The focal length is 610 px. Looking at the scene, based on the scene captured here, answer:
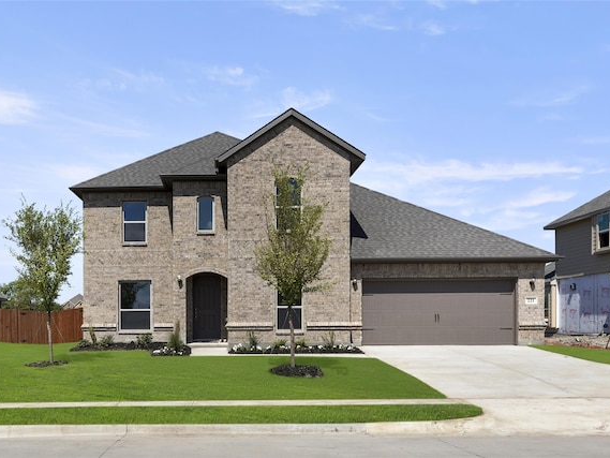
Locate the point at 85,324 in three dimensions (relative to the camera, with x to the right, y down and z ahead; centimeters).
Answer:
(-942, 409, 2614)

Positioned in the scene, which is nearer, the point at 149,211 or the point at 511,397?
the point at 511,397

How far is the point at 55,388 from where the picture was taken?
48.2 ft

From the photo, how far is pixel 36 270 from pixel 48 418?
30.2ft

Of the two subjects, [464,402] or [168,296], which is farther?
[168,296]

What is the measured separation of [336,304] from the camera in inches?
941

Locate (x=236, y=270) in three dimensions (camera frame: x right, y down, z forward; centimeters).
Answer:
(-266, 162, 2362)

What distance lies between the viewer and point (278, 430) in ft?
36.3

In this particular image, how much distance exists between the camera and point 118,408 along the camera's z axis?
481 inches

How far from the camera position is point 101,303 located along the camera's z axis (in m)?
26.2

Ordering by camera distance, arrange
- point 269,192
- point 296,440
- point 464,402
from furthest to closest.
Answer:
point 269,192
point 464,402
point 296,440

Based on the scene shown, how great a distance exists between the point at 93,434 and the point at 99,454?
177 cm

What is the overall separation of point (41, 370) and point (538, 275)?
62.8 ft

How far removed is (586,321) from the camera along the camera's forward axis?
34.9 m

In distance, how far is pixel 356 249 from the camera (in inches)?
998

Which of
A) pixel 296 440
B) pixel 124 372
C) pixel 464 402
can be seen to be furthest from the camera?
pixel 124 372

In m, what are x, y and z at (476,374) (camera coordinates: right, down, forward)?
(4.97, 4.22, 17.50)

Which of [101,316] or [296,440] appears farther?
[101,316]

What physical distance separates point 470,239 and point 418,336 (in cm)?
479

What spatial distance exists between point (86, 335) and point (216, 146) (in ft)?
33.6

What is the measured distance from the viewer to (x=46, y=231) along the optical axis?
20.0 meters

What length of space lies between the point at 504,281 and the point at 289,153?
10.5m

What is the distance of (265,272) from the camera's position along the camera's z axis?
56.6 feet
